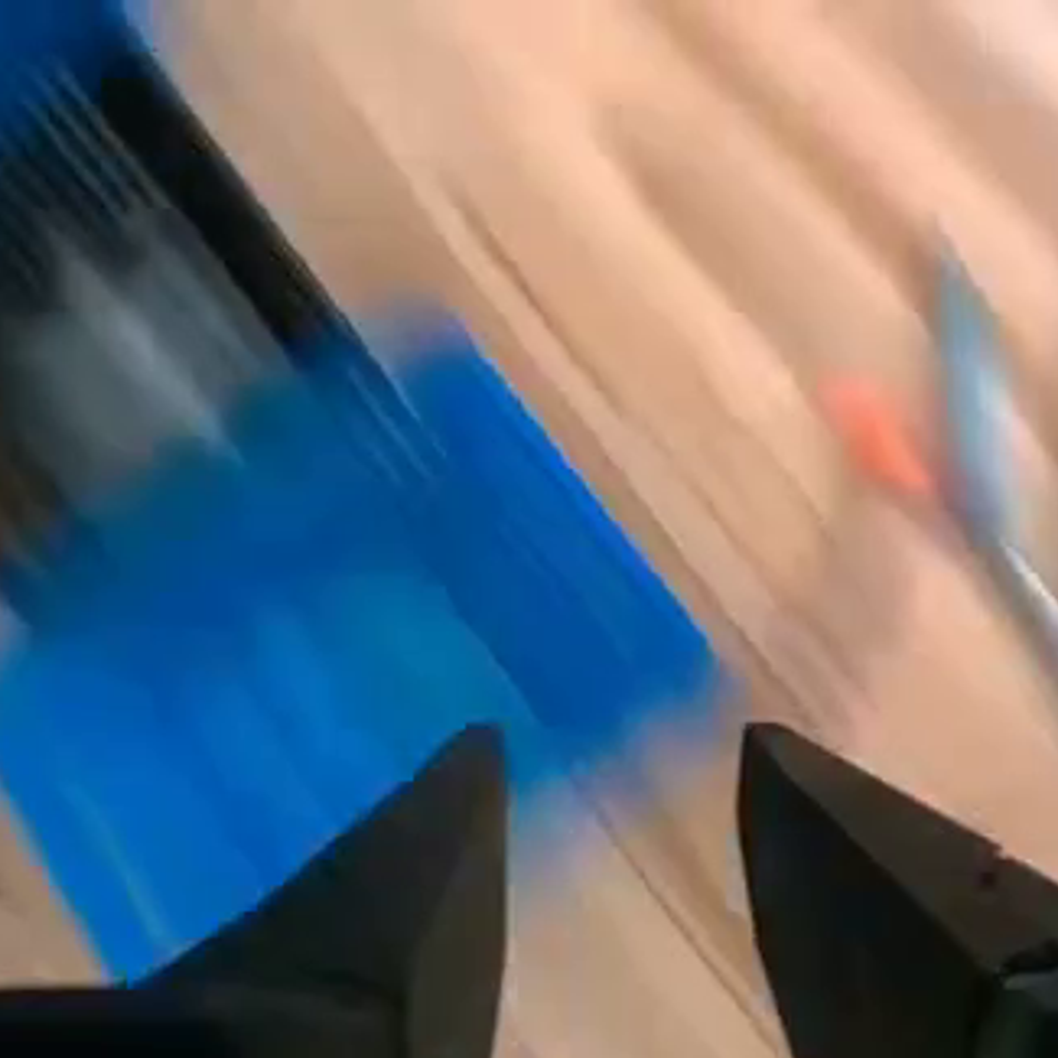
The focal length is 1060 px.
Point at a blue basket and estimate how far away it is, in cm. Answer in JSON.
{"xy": [369, 587], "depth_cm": 25.8}
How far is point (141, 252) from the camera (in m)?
0.33
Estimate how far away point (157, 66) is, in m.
0.34
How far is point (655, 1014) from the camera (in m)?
0.28
